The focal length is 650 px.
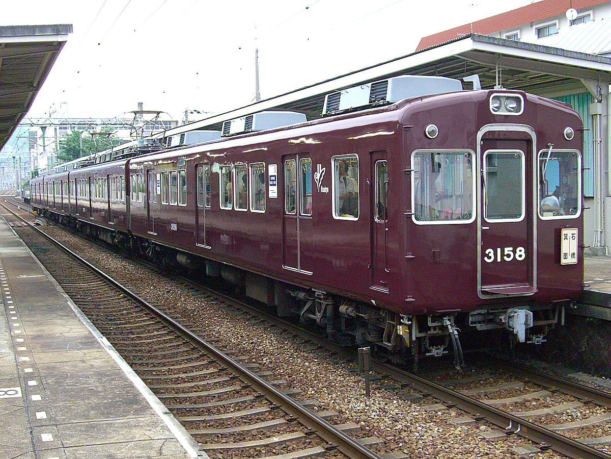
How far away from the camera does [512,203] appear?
7098mm

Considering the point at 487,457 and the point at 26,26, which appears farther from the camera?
the point at 26,26

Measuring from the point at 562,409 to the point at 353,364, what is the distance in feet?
8.49

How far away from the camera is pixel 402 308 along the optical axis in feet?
22.0

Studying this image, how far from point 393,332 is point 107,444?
3.27 meters

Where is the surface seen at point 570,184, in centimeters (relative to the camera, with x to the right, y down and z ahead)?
(303, -51, 747)

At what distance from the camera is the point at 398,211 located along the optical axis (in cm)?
673

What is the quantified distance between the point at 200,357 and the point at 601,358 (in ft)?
16.6

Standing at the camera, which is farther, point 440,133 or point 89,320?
point 89,320

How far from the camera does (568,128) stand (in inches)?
293

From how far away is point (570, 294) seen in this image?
7.42 meters

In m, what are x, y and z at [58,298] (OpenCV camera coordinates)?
(-4.65, 1.30, 12.30)

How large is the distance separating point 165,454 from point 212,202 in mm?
7861

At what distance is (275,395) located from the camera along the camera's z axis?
22.7 feet

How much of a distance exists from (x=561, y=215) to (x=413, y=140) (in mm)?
2065

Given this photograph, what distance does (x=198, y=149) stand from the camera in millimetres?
13156

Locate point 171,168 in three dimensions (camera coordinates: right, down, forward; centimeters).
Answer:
(-307, -140, 1497)

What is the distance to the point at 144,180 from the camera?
1752 centimetres

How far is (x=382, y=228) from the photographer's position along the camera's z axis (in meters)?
7.06

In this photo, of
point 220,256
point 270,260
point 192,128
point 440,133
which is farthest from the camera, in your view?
point 192,128

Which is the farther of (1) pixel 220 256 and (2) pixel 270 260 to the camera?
(1) pixel 220 256

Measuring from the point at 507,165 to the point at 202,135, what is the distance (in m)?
9.23

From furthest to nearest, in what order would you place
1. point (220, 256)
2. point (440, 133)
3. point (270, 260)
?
point (220, 256) → point (270, 260) → point (440, 133)
